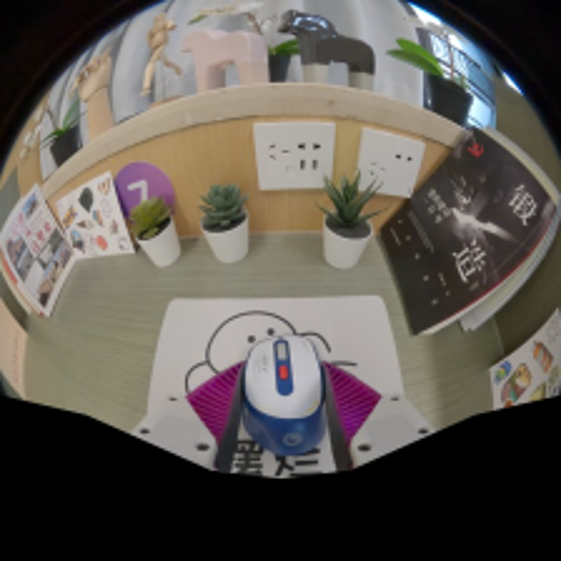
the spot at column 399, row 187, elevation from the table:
90 mm
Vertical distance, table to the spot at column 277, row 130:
153 mm
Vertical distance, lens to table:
209 mm
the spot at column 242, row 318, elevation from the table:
0 mm
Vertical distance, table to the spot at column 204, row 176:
100 mm
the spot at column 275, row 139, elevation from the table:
143 mm
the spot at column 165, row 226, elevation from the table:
53 mm
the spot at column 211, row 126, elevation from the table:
167 mm
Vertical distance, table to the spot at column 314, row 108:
180 mm
